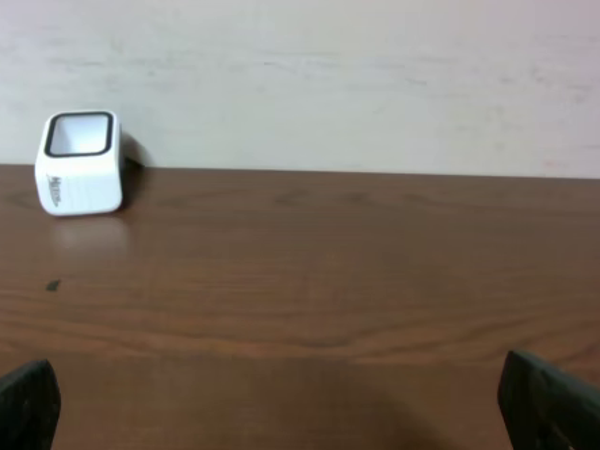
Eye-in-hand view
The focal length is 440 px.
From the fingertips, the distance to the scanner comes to 42.8 centimeters.
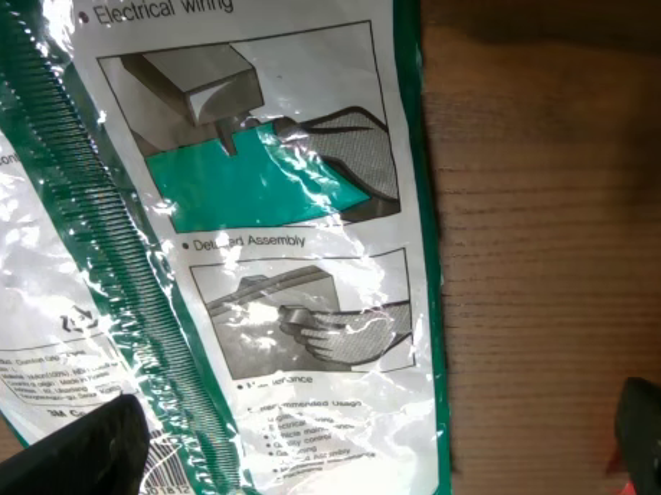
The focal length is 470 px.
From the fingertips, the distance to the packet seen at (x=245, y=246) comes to 4.8 centimeters.
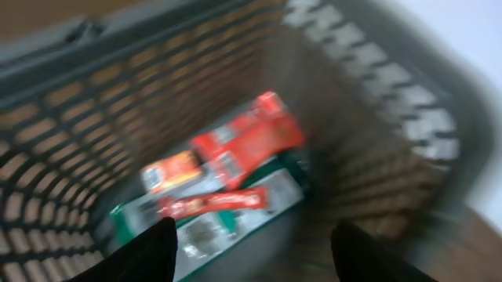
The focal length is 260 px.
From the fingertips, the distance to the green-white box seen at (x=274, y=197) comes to 32.2 centimeters.
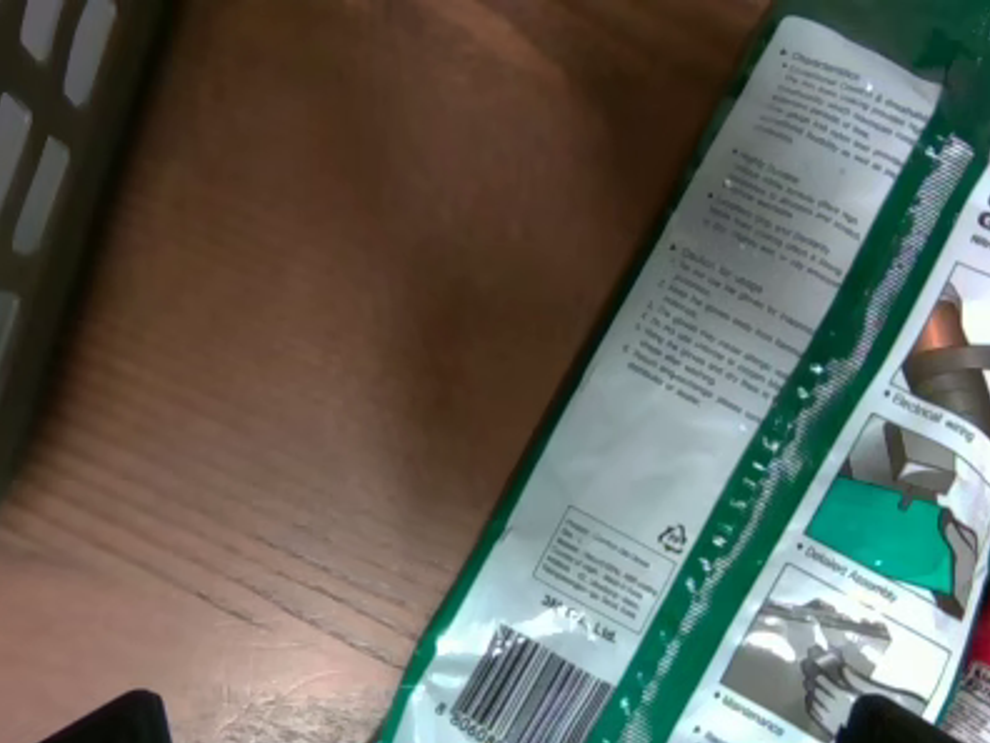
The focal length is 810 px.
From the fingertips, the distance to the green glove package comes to 16.4 centimeters.
